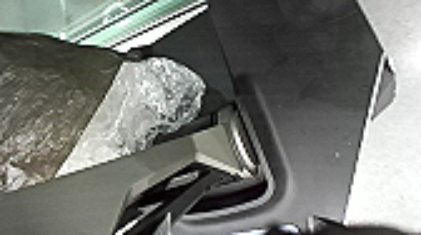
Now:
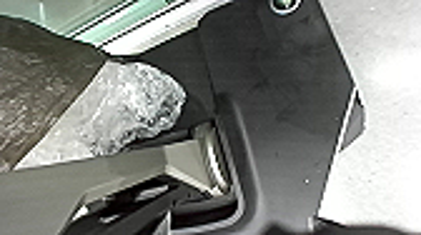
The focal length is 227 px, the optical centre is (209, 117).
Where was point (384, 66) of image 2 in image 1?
[412, 24]
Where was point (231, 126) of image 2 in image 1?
[253, 107]
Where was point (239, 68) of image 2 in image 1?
[255, 47]
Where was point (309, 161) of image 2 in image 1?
[337, 136]
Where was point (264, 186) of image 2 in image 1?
[292, 164]
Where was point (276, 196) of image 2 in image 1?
[306, 173]
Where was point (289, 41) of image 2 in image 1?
[307, 11]
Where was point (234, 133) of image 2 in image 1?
[257, 115]
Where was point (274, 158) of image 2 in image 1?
[300, 136]
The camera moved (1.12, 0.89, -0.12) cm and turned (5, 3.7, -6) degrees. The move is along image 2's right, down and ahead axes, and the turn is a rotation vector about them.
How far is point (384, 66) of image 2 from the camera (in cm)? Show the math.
Match in image 1: (412, 24)
Lens distortion: small
With the camera's turn undone = (412, 24) rotated by (-5, -3.7, 6) degrees = (389, 70)
Disparity in x = 389 - 384 = 5 px, too small to triangulate
Estimated depth ≈ 57.3 cm
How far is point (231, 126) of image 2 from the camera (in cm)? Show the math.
Match in image 1: (253, 107)
Lens distortion: small
With the camera's turn undone = (253, 107) rotated by (-5, -3.7, 6) degrees = (238, 131)
Disparity in x = 238 - 231 = 7 px, too small to triangulate
Estimated depth ≈ 39.6 cm
